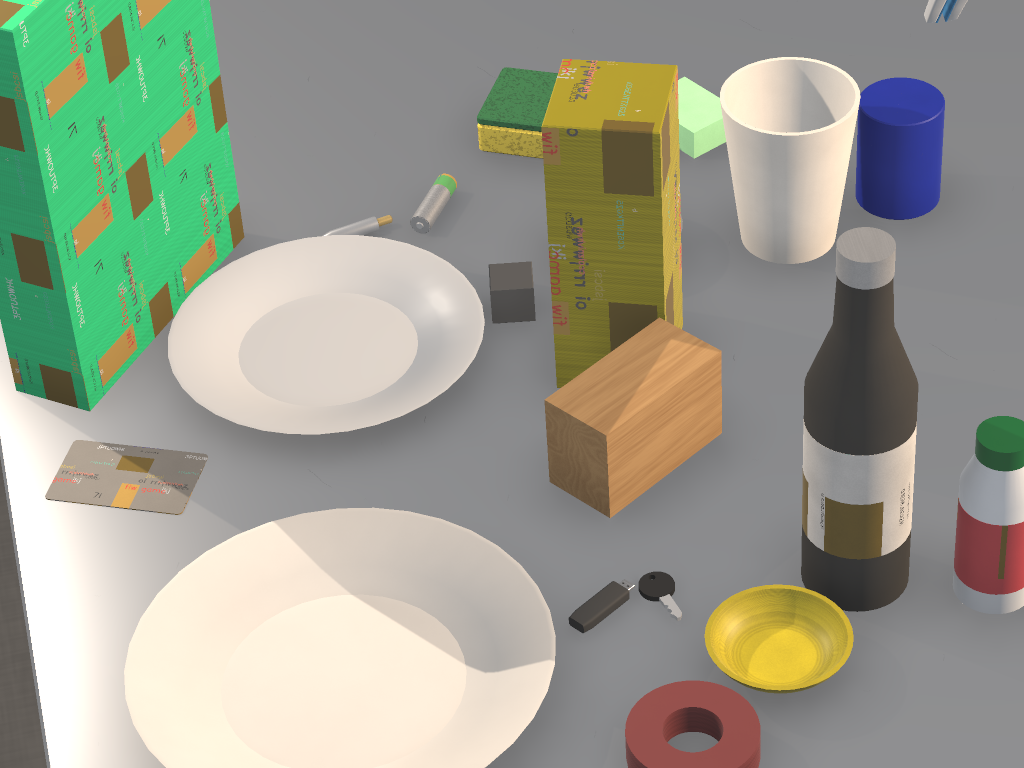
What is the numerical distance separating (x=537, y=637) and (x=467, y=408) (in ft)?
0.736

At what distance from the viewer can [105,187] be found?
5.338 feet

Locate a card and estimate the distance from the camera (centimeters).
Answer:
[127,477], 162.4 centimeters

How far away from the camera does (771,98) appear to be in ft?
5.735

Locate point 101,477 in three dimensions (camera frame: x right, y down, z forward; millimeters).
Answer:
(-245, 56, 1626)

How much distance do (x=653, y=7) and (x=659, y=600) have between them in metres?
0.619

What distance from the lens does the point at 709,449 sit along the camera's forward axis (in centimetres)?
161.6

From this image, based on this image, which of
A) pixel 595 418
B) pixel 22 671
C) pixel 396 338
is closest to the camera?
pixel 595 418

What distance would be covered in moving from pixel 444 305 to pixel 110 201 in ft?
0.730

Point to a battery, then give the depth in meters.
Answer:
[433, 203], 1.799 meters

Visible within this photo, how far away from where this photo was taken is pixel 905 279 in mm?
1730

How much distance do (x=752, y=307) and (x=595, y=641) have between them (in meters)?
0.308

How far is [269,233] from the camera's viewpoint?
5.926ft

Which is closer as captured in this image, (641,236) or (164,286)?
(641,236)

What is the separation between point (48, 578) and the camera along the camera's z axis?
5.125 ft

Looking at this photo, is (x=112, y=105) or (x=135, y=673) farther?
(x=112, y=105)

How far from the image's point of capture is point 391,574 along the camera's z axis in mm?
1536

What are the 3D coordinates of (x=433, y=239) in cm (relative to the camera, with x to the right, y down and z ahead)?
(-5.2, -9.5, 179.1)

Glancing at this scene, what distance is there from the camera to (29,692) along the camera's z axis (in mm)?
2486
